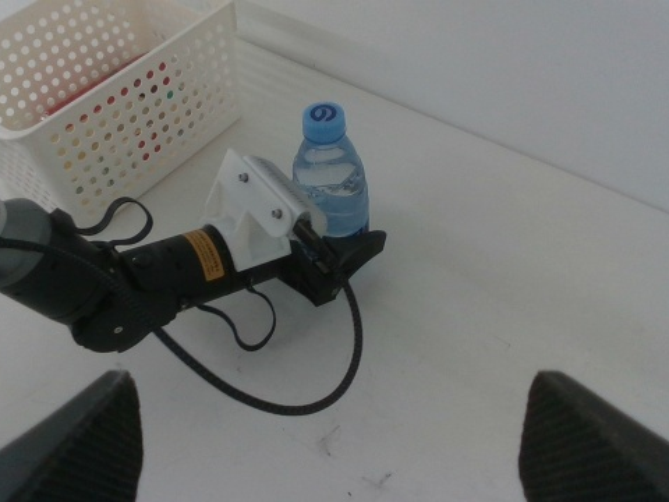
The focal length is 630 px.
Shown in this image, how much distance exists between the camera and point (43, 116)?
69.9 centimetres

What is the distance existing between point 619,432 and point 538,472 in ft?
0.08

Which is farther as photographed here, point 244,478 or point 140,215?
point 140,215

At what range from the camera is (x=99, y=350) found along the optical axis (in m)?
0.43

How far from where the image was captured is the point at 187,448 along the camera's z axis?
1.559 feet

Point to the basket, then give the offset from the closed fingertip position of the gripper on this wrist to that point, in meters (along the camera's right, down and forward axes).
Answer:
(74, 84), offset (-0.298, -0.223, 0.593)

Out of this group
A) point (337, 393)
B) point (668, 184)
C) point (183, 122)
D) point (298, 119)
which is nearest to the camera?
point (337, 393)

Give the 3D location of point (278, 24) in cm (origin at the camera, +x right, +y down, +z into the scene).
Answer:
(-6.9, -27.6, 76.8)

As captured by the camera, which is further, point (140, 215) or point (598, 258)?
point (140, 215)

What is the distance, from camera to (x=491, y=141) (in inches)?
26.72

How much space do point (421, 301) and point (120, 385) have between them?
461mm

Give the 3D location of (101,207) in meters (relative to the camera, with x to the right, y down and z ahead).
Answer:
(-0.231, -0.043, 0.612)

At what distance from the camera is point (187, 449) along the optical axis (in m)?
0.47

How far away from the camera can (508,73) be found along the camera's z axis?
2.009 ft

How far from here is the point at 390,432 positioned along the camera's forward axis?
47.8 centimetres

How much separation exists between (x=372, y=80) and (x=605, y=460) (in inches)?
26.74

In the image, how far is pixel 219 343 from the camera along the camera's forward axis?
531mm

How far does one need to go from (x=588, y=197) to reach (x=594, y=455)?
22.48 inches
